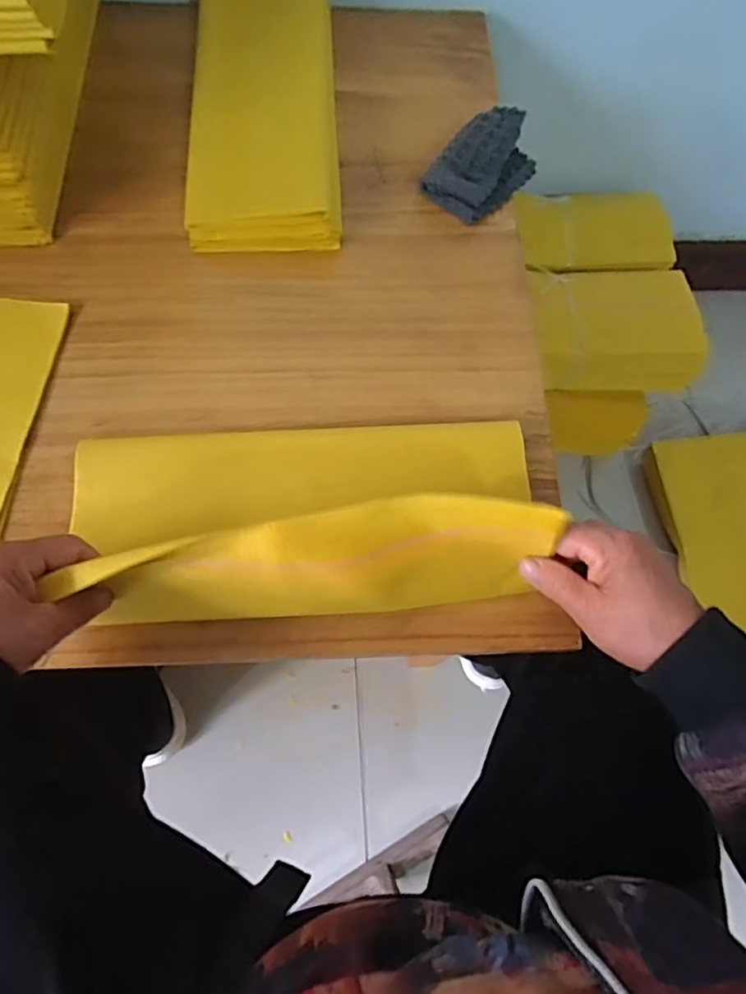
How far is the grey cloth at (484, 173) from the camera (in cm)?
53.2
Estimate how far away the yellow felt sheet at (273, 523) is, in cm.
38.1
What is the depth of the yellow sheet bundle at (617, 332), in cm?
74.7
